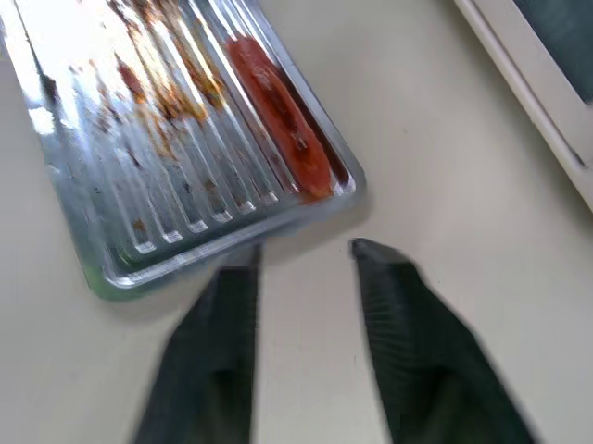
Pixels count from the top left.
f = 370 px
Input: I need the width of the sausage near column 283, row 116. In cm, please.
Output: ~2 cm
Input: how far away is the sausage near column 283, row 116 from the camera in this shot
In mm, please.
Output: ~202 mm
